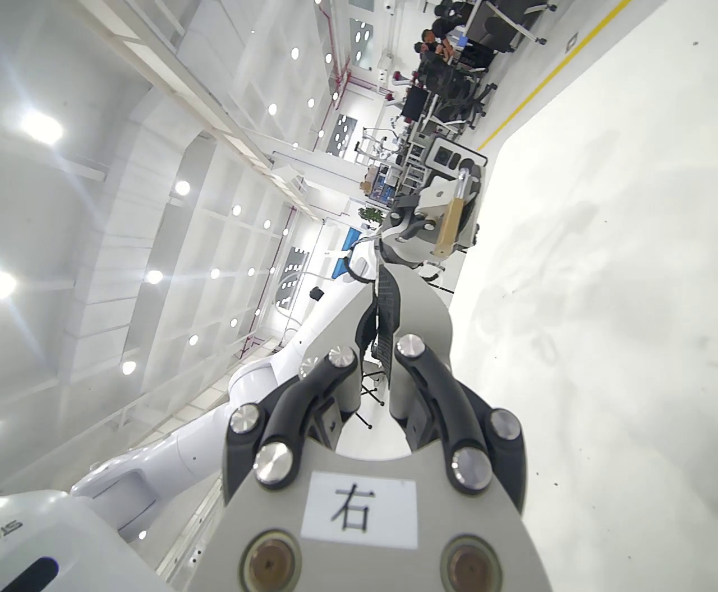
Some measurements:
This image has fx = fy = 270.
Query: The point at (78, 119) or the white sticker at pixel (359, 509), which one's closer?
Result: white sticker at pixel (359, 509)
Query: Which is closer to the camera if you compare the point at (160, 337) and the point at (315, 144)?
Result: point at (160, 337)
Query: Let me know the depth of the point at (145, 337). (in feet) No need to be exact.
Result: 12
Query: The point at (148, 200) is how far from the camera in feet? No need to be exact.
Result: 10
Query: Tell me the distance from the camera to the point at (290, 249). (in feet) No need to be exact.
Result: 21
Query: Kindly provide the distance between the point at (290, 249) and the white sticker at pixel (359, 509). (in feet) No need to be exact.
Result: 21
